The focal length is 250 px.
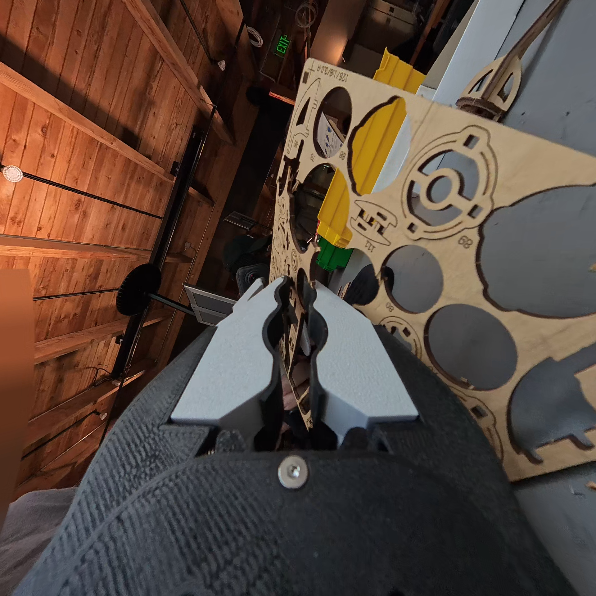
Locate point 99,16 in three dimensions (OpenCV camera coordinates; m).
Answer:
(-1.791, -2.539, 2.257)

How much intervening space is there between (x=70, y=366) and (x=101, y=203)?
240.7 centimetres

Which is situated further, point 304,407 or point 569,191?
point 304,407

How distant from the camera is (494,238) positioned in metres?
0.122

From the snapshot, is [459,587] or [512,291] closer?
[459,587]

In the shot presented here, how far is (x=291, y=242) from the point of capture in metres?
0.143

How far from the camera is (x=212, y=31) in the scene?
141.32 inches

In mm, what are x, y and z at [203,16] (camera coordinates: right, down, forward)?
(-1262, -3741, 3328)

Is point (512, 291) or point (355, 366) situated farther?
point (512, 291)

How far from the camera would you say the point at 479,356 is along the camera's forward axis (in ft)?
0.333

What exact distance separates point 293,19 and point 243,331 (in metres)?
6.797

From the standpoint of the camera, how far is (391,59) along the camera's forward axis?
394 millimetres

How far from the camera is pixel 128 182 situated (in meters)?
3.282

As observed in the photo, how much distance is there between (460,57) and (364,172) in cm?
20.7

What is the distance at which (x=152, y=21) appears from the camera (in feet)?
8.058

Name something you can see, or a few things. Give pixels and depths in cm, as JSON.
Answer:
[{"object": "thin plywood parts sheet", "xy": [532, 161], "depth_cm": 6.0}, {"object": "cone-shaped wooden subassembly", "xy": [490, 87], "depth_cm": 15.7}]

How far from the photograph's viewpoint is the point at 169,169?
3899 mm

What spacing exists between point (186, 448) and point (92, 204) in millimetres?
3889
